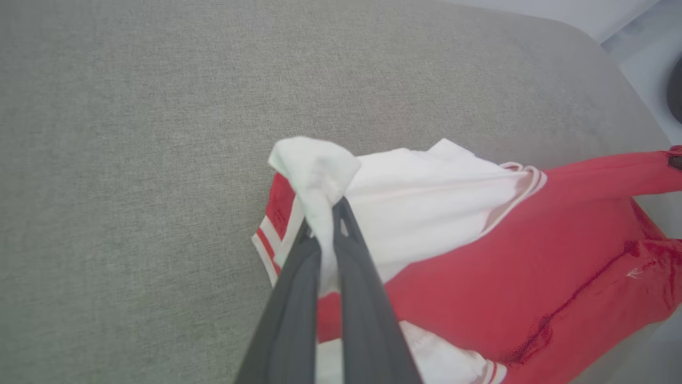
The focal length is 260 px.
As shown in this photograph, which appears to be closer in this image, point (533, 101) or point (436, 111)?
point (436, 111)

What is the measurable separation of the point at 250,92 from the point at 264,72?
26 mm

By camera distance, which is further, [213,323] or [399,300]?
[399,300]

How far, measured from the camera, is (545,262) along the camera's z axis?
0.763ft

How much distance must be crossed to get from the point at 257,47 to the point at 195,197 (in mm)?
151

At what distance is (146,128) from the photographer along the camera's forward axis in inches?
7.18

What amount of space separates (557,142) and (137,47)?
0.433 meters

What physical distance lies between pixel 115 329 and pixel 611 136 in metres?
0.553

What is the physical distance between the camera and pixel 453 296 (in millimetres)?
195

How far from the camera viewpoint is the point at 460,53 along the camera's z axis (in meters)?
0.312

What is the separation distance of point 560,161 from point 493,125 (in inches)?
3.60

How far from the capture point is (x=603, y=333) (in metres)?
0.215

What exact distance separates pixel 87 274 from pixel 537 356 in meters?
0.310

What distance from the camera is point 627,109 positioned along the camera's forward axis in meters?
0.390

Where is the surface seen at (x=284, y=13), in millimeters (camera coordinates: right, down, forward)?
(-57, -174, 268)

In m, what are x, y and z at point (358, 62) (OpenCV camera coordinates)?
(0.019, -0.118, 0.260)

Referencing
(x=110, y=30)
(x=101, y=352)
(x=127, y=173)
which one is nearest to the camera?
(x=101, y=352)

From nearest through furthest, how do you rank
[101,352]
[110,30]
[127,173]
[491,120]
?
[101,352]
[127,173]
[110,30]
[491,120]

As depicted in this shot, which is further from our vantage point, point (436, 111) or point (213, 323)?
point (436, 111)

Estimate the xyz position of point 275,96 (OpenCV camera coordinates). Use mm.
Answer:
(-54, -72, 219)

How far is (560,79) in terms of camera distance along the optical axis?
0.354m

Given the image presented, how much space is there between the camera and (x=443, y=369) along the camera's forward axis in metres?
0.160

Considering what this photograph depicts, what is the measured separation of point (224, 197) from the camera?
0.177 metres
